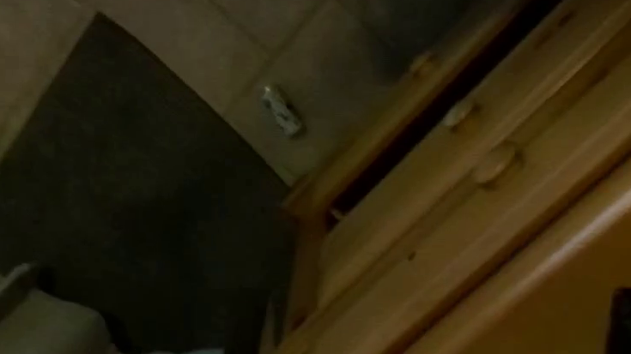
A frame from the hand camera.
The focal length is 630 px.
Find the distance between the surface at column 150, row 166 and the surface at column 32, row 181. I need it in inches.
I get 10.5 in.
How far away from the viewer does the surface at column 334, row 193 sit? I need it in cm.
I'd say 96.1 cm.
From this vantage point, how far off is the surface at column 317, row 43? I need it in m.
1.249 m.
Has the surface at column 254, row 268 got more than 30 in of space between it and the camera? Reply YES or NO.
YES.
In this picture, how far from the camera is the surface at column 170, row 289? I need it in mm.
I'd say 1428 mm.
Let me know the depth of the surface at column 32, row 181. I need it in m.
It's about 1.368 m away.
